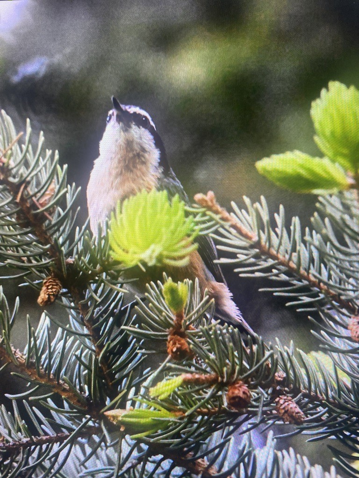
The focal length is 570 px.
1. Depth-wise, which is further back, the small cone @ (289, 410) or the bird @ (150, 172)? Reply in plain English.
That would be the bird.
2. Measure how far the bird @ (150, 172) and the small cone @ (289, 410) are from each other. No need to be exact. Reply in plain English.
Just about 0.11 m.
3. From where this photo was taken, how far away is point (89, 27)? No need to be exact. Reply in plain English.
The depth is 0.25 m.
4. Camera distance of point (58, 24)? No need to be exact. Reply in plain English.
About 0.25 m from the camera.
